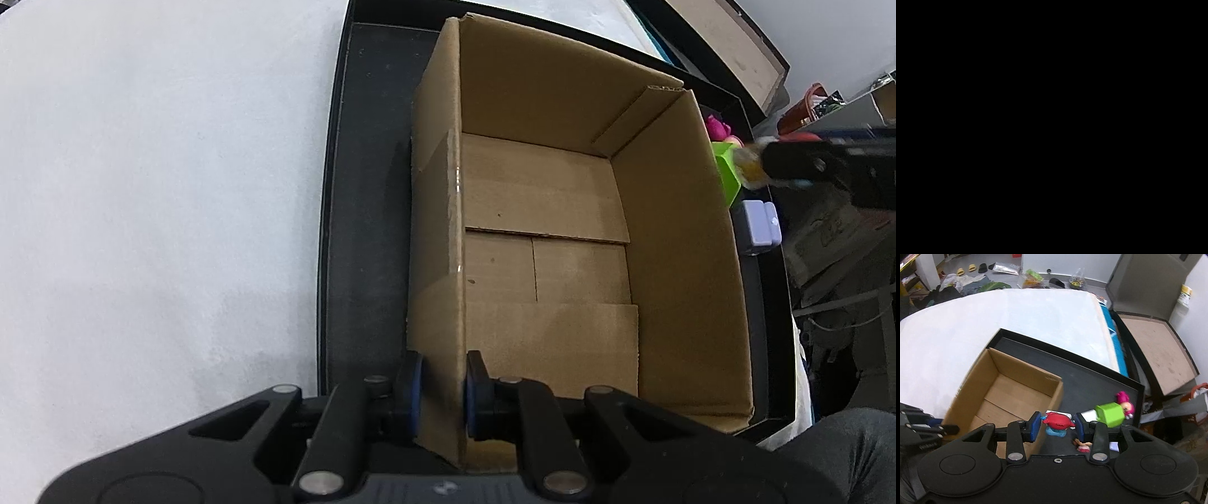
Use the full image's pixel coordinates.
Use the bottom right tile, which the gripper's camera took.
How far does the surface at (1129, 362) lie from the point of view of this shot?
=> 463 millimetres
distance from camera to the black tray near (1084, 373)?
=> 355 millimetres
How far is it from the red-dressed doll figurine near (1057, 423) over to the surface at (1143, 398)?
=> 291 millimetres
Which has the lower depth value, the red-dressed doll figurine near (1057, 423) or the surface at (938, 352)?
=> the red-dressed doll figurine near (1057, 423)
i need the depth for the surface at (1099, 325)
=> 422 millimetres
